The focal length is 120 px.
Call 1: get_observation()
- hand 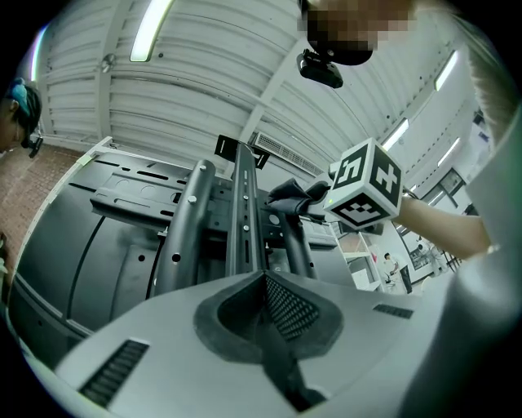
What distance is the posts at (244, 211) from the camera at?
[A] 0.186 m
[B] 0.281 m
B

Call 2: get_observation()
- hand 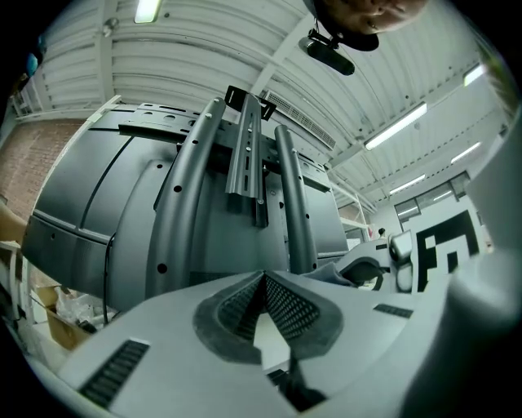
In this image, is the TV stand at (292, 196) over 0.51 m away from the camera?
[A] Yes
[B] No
B

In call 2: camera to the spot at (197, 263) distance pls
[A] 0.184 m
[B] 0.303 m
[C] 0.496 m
A

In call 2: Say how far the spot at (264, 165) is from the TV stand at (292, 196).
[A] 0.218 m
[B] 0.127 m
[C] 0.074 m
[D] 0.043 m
B

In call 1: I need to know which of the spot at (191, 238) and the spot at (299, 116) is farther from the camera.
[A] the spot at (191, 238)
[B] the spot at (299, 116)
B

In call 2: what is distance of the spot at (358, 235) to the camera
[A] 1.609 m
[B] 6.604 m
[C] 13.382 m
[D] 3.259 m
A

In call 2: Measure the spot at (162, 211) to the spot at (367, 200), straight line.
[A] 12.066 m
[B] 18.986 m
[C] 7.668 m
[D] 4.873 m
D

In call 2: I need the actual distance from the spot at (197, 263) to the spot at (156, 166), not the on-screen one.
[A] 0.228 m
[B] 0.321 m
A

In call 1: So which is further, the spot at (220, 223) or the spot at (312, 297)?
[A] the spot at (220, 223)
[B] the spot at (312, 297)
A

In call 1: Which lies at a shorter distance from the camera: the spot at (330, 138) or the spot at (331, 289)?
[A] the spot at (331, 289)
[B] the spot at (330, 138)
A

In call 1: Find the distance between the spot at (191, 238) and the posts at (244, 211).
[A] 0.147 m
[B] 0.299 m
A

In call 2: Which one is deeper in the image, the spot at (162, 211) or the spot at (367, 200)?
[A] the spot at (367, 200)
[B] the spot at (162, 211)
A

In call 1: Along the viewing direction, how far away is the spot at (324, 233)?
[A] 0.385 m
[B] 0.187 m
A

